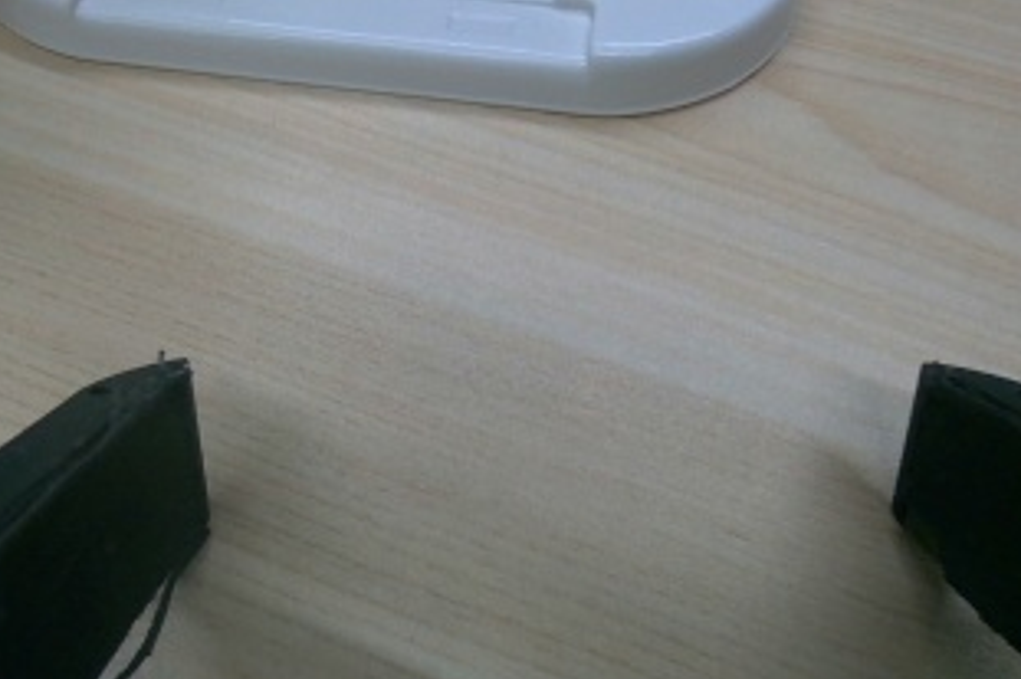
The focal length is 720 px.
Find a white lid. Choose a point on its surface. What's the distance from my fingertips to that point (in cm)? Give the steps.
Where the fingertips would meet: pixel (541, 379), depth ≈ 11.2 cm
White lid: pixel (448, 8), depth ≈ 12.9 cm
Forward = object depth − fingertip depth = 12.9 − 11.2 = 1.7 cm
Right of the fingertips ≈ -1.5 cm
Down from the fingertips ≈ -6.6 cm
Straight-line distance = √(forward² + right² + down²) = √(1.7² + (-1.5)² + (-6.6)²) = 7.0 cm
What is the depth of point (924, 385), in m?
0.078
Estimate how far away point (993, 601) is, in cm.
7.1
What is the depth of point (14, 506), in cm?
5.5
